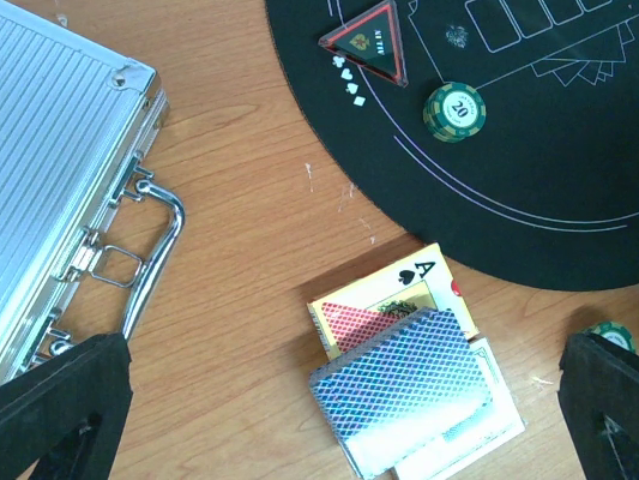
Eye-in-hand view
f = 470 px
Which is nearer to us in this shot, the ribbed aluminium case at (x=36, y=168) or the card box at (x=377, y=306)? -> ribbed aluminium case
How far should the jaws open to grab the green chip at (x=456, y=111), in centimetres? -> 4.5
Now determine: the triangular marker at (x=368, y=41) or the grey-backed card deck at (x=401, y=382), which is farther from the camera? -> triangular marker
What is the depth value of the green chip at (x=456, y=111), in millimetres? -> 332
